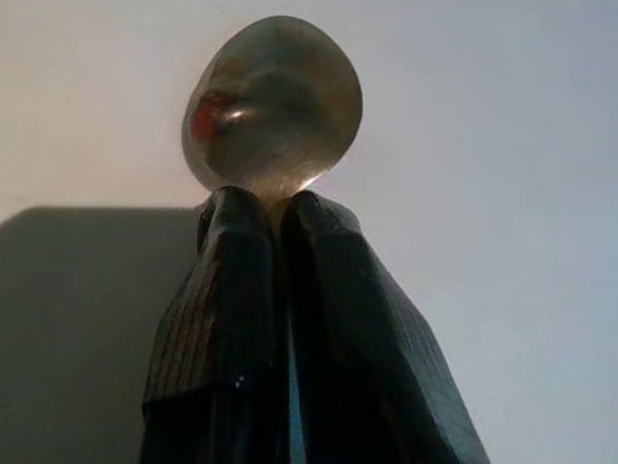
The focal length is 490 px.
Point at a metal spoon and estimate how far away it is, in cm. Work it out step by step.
Position in the image: (276, 103)
Edges: (201, 182), (338, 46)
Span in the image = √((338 - 201)² + (182 - 46)²) = 193 px
Actual span ≈ 5.2 cm
Depth = focal length · actual span / span in the image = 490 · 5.2 / 193 = 13.2 cm
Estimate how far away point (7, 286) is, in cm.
11.2
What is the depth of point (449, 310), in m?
0.112
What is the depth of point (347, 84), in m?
0.127
